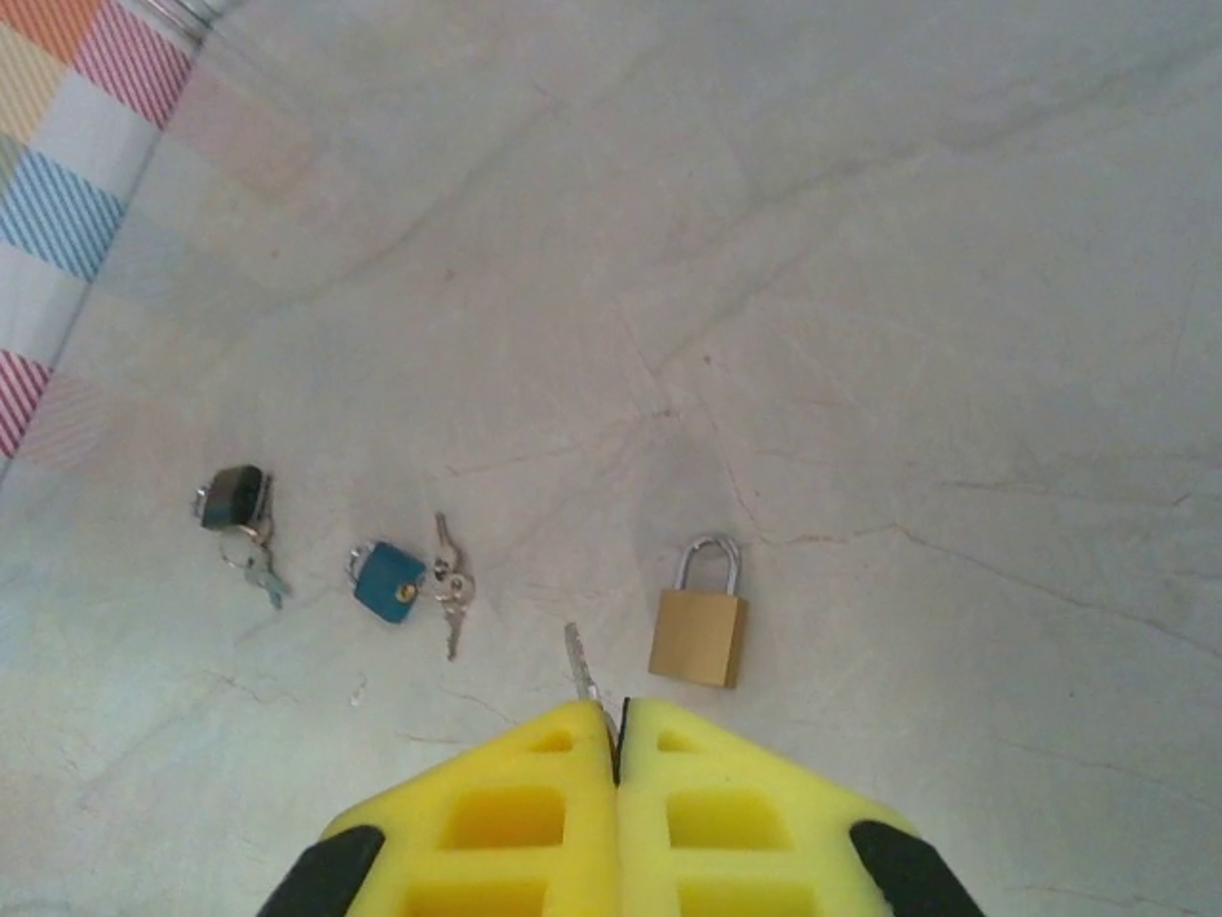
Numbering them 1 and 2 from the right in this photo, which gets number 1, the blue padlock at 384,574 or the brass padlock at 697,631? the brass padlock
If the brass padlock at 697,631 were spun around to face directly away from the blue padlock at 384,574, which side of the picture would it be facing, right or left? right
